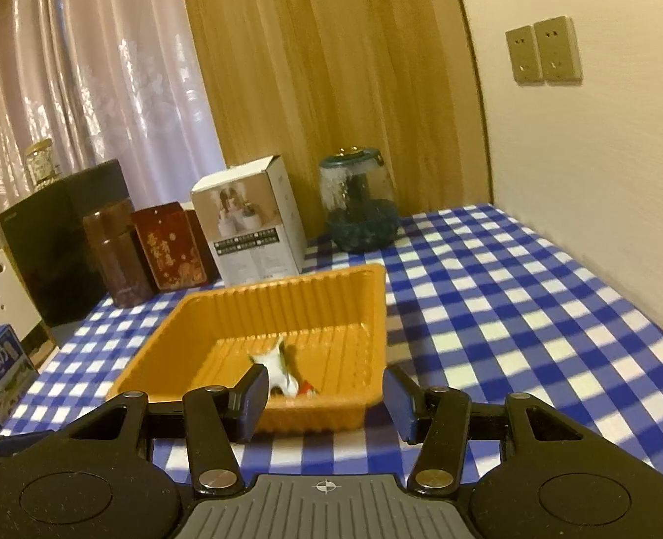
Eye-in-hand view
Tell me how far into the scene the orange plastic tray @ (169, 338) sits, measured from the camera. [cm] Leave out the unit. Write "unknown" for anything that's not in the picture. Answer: 41.0
